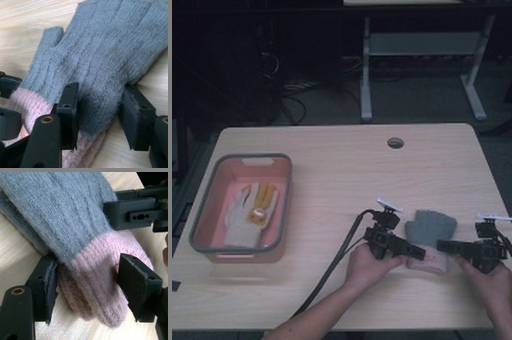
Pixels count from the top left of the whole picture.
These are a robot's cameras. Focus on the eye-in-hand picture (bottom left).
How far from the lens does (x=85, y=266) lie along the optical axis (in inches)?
4.12

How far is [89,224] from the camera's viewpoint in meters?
0.117

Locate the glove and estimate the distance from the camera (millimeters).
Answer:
(73, 224), 108 millimeters

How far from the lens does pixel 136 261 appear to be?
0.090 meters

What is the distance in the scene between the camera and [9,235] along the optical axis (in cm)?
9.3

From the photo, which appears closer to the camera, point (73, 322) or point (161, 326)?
point (161, 326)

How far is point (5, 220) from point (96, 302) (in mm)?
81

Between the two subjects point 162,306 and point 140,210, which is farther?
point 140,210

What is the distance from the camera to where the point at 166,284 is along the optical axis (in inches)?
9.65

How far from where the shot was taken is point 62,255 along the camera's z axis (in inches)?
3.78

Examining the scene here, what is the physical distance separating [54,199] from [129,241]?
7.3 centimetres

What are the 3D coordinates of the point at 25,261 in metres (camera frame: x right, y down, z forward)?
(-0.038, 0.003, 0.097)

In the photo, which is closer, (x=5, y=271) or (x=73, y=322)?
(x=5, y=271)

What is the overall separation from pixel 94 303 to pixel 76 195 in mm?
81

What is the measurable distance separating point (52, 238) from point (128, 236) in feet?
0.253

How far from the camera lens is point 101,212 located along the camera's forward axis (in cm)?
12.8

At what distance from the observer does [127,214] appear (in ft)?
0.411

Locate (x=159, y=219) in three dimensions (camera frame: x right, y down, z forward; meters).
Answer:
(0.060, -0.029, 0.124)
